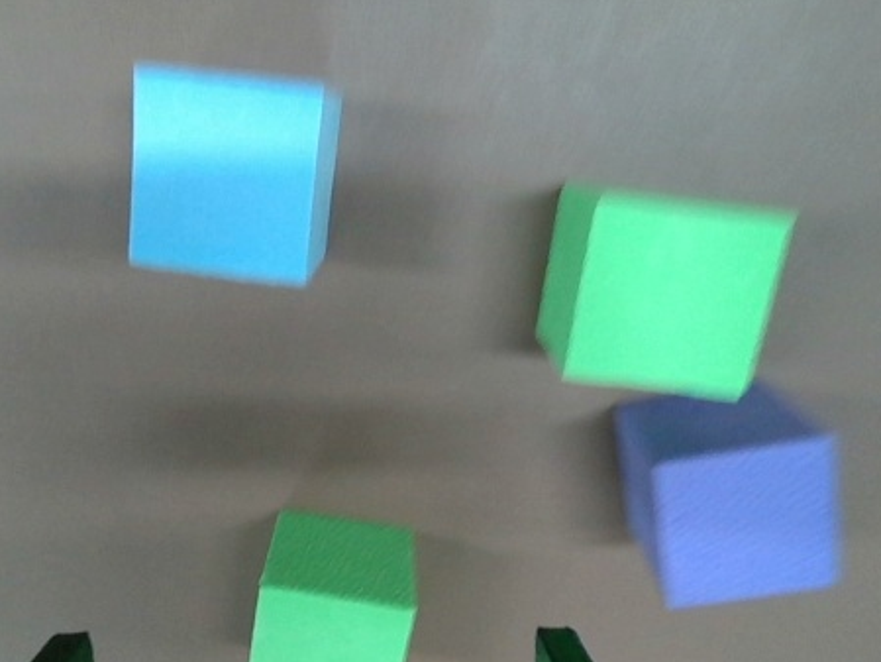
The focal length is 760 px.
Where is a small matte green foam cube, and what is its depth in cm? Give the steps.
Position in the image: (336, 606)
Edge pixels: (258, 610), (411, 633)
Apparent span = √((411 - 258)² + (633 - 610)²) = 155 px
Real span ≈ 5.9 cm
Depth = focal length × real span / apparent span = 760 × 5.9 / 155 = 28.9 cm
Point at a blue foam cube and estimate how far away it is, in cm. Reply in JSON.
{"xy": [728, 484], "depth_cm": 26.3}
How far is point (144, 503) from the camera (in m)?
0.342
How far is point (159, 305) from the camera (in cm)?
31.3
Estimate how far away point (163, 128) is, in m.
0.232
